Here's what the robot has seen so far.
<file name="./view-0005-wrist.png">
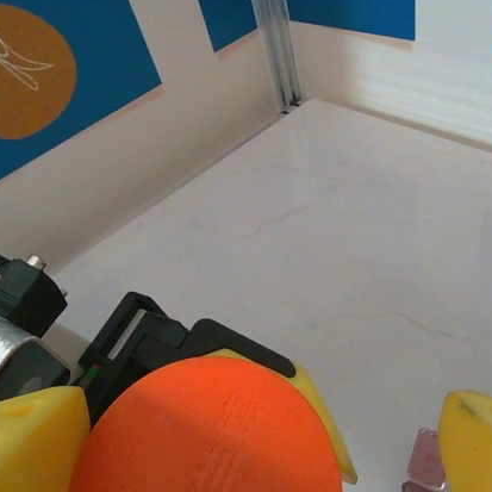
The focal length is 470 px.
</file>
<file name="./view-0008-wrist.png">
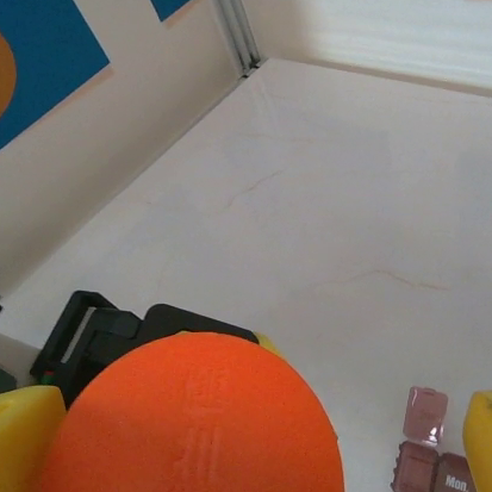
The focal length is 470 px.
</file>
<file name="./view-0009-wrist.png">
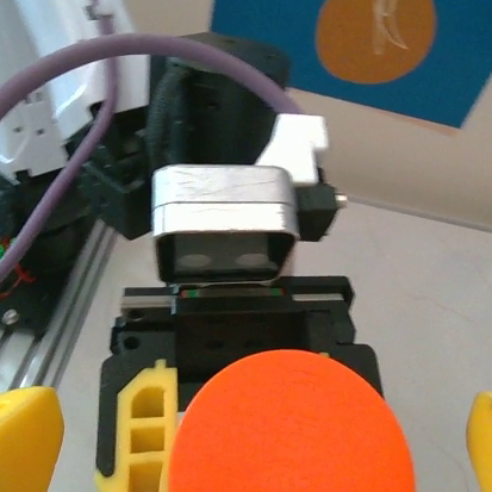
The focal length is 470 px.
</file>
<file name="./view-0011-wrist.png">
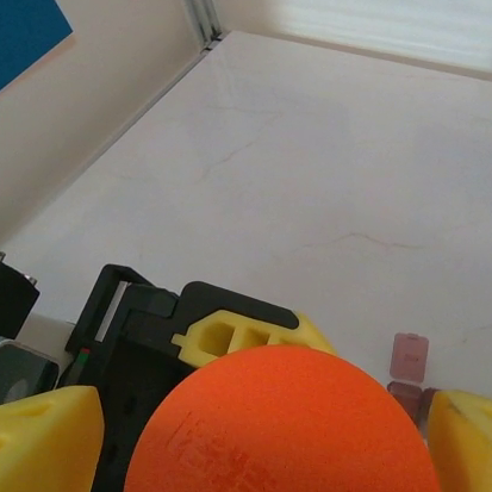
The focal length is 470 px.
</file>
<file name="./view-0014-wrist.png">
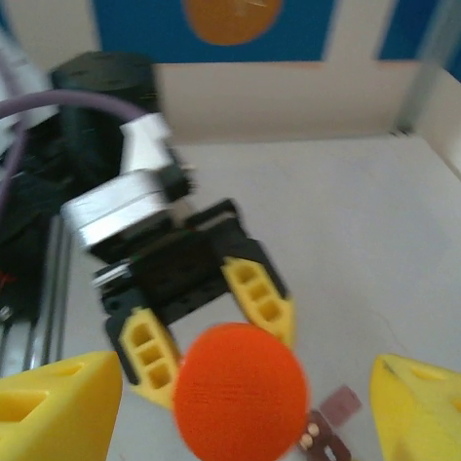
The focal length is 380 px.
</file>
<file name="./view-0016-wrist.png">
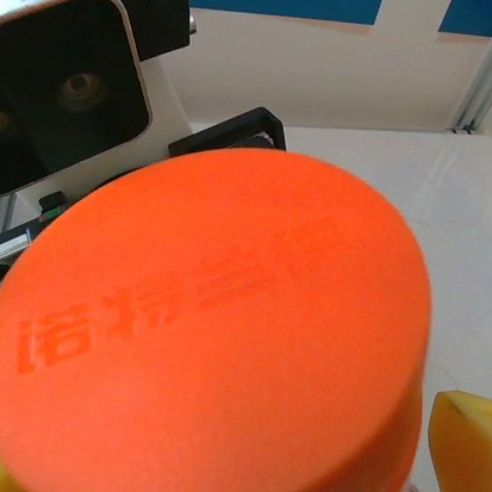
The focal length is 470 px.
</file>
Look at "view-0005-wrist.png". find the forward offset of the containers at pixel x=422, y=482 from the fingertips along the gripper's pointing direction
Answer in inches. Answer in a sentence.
The forward distance from the fingertips along the tool axis to the containers at pixel x=422, y=482 is 6.6 in.
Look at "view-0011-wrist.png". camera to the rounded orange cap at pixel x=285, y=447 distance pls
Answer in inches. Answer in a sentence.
The rounded orange cap at pixel x=285, y=447 is at a depth of 2.8 in.
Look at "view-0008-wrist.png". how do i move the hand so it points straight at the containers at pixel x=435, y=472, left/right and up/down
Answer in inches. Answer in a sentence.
In the plane perpendicular to the gripper's axis, the tool must move to align with the containers at pixel x=435, y=472 by 4.9 in to the right and 8.8 in down.
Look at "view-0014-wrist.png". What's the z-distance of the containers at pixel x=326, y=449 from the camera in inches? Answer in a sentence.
From the lens, the containers at pixel x=326, y=449 are about 15.0 in away.
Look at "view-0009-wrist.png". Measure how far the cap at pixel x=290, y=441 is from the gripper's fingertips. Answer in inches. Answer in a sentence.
The Euclidean distance from the gripper fingertips to the cap at pixel x=290, y=441 is 0.3 in.
